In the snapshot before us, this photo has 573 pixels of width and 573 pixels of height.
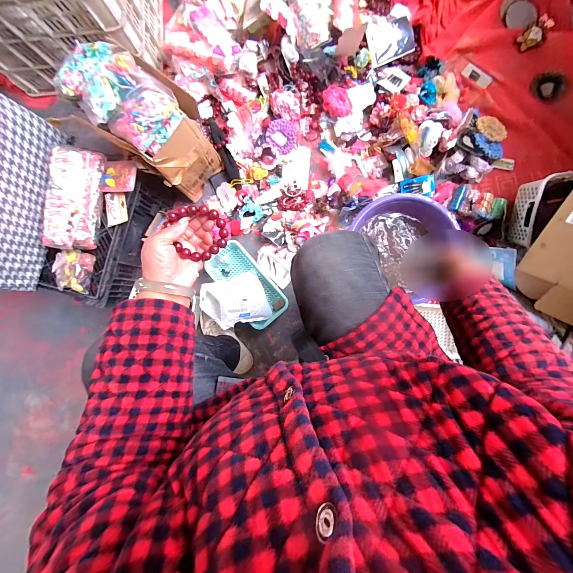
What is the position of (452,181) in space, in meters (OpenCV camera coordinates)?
(0.479, -0.302, 0.748)

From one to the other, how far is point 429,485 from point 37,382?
121.0 cm

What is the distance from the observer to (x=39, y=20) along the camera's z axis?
655 millimetres

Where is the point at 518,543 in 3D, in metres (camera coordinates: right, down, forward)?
(0.110, 0.121, 0.123)

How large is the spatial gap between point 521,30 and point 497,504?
127.1 cm

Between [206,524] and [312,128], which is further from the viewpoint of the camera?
[312,128]

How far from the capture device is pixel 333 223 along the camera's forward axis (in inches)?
31.01

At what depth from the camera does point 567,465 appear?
0.129 meters

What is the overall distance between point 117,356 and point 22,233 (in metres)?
0.523

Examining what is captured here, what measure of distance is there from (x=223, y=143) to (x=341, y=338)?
2.364 ft

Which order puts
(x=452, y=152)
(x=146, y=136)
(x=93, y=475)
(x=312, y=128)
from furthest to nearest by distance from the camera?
(x=312, y=128) → (x=452, y=152) → (x=146, y=136) → (x=93, y=475)

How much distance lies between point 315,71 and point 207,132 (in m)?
0.365

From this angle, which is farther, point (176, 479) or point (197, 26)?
point (197, 26)

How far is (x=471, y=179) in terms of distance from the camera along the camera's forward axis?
73.7 cm

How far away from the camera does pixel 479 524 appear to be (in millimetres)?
134

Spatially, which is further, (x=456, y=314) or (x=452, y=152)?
(x=452, y=152)

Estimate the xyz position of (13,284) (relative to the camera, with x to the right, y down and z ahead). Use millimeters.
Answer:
(-621, -5, 591)

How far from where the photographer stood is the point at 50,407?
964 mm

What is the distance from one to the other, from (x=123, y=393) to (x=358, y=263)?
0.312 m

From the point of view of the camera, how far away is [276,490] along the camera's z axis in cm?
15.6

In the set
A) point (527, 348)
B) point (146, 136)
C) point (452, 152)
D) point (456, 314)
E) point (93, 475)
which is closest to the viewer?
point (93, 475)

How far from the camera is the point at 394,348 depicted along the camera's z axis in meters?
0.340

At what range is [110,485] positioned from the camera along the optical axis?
23.0cm
